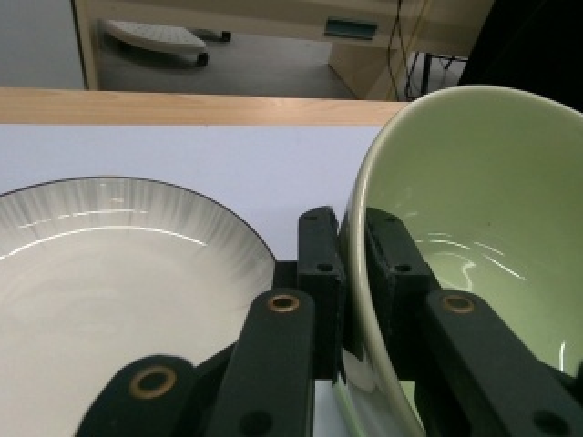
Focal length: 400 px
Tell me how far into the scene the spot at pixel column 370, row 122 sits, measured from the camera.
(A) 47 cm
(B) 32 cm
A
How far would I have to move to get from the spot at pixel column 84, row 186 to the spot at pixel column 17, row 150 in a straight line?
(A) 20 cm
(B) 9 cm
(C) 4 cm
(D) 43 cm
B
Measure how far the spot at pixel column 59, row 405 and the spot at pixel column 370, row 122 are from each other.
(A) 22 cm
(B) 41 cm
B
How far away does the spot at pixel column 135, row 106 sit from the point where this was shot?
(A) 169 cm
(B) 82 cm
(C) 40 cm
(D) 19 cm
C
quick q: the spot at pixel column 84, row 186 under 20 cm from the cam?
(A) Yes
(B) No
B
